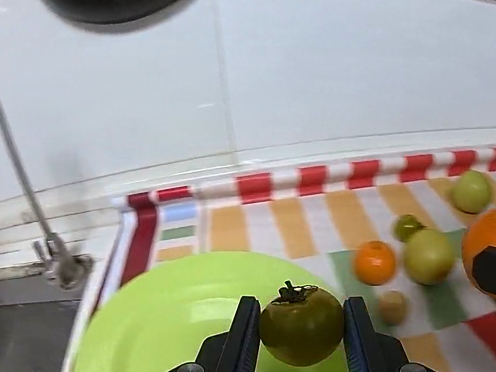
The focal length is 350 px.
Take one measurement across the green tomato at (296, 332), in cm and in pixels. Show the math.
True span ≈ 2.9 cm
Edges: (276, 358), (329, 292)
Span in pixels = √((329 − 276)² + (358 − 292)²) = 85 px
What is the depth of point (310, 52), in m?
0.36
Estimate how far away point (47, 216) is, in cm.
38.3
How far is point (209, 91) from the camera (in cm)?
36.2
